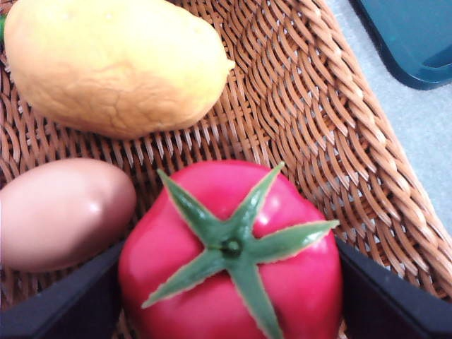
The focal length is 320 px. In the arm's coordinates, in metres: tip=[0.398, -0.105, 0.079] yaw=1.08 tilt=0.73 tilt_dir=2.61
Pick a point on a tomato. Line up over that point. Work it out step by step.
Tomato: pixel (229, 255)
Going straight down, the gripper lands at: (233, 246)
Gap right in the picture ≈ -0.002 m
Gap up in the picture ≈ -0.008 m
Picture right, in the arm's axes = (cos(yaw), sin(yaw)) = (cos(1.08), sin(1.08)) = (0.471, 0.882)
Picture up, in the arm's axes = (-sin(yaw), cos(yaw)) = (-0.882, 0.471)
Move = gap right × picture right + gap up × picture up = -0.002 × (0.471, 0.882) + (-0.008) × (-0.882, 0.471) = (0.006, -0.006) m
New position = tip + move = (0.398, -0.105) + (0.006, -0.006) = (0.404, -0.111) m
Length of the move = √(0.006² + (-0.006)²) = 0.008 m
Lined up before the move (within 0.02 m)? 0.008 < 0.02, so yes
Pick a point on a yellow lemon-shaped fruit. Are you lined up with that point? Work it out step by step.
Yellow lemon-shaped fruit: pixel (116, 63)
Going straight down, the gripper lands at: (233, 246)
Gap right in the picture ≈ -0.046 m
Gap up in the picture ≈ 0.066 m
Picture right, in the arm's axes = (cos(yaw), sin(yaw)) = (cos(1.08), sin(1.08)) = (0.471, 0.882)
Picture up, in the arm's axes = (-sin(yaw), cos(yaw)) = (-0.882, 0.471)
Move = gap right × picture right + gap up × picture up = -0.046 × (0.471, 0.882) + 0.066 × (-0.882, 0.471) = (-0.080, -0.009) m
New position = tip + move = (0.398, -0.105) + (-0.080, -0.009) = (0.318, -0.114) m
Length of the move = √((-0.080)² + (-0.009)²) = 0.081 m
Lined up (within 0.02 m)? 0.081 ≥ 0.02, so no
